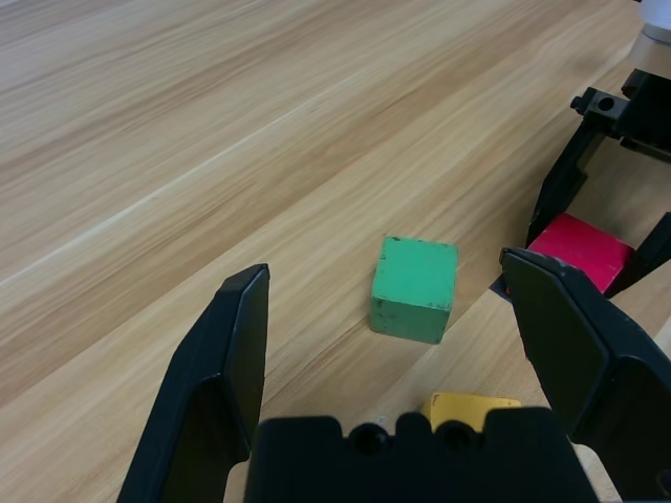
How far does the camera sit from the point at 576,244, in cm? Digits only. 22.3
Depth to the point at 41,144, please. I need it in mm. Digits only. 337
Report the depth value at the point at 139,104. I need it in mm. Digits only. 363
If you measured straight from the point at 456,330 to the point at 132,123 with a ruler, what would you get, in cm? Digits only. 30.8
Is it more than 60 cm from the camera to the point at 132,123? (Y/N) N
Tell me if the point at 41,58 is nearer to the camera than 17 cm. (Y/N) N
